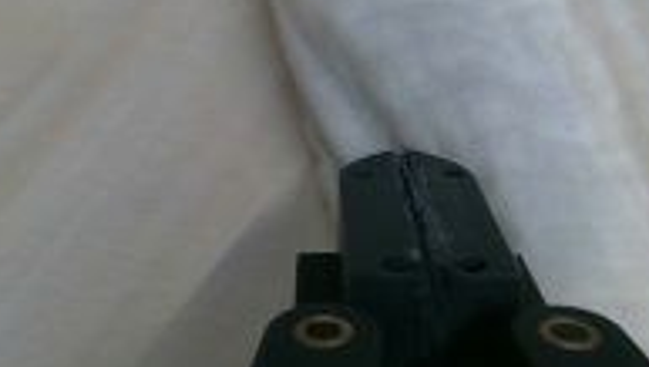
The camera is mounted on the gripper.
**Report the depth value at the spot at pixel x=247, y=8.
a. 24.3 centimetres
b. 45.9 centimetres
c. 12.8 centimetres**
c

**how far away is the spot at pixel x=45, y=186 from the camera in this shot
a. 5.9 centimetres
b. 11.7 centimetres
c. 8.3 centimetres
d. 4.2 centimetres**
b

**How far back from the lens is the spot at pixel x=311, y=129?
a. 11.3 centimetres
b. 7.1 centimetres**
a

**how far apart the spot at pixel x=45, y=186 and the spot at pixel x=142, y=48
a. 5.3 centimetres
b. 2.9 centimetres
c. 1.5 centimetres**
b

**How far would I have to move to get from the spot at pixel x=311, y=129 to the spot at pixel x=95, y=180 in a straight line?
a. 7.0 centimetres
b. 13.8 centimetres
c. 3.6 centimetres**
c

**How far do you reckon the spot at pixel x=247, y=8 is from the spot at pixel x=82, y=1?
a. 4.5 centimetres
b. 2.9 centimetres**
b

